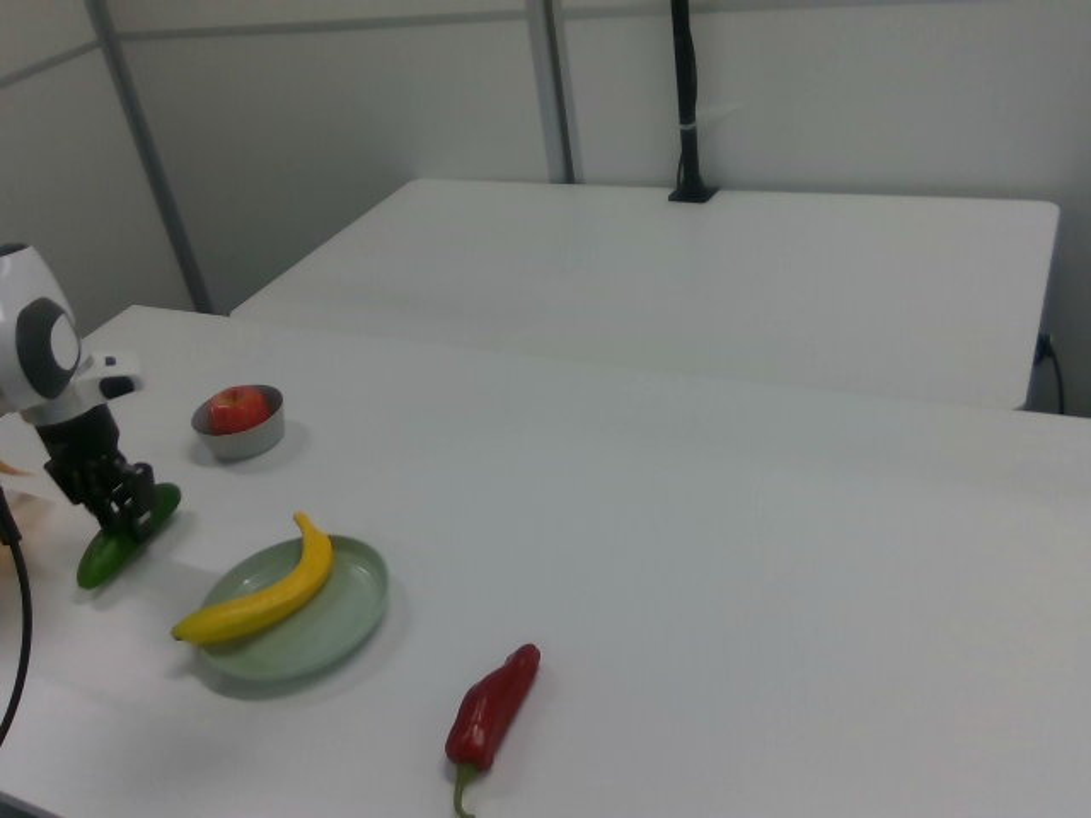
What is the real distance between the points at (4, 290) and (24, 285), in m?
0.02
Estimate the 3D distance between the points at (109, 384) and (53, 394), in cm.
10.4
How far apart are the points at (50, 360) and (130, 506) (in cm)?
24.9
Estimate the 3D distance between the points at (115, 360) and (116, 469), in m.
0.12
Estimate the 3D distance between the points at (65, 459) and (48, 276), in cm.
19.7
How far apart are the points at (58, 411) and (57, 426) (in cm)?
3.4
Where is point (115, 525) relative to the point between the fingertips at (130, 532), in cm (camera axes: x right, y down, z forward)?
-2.1, -0.7, 0.9
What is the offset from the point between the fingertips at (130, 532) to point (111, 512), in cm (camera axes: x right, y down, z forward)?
-2.3, -2.3, 0.3
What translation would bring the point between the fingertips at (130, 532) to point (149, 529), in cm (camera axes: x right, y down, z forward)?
2.9, -0.6, -1.9
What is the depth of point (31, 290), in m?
0.99
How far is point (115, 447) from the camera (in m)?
1.12
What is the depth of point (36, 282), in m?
1.00
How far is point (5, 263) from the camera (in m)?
0.98
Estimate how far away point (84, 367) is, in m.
1.06
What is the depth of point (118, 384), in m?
1.08
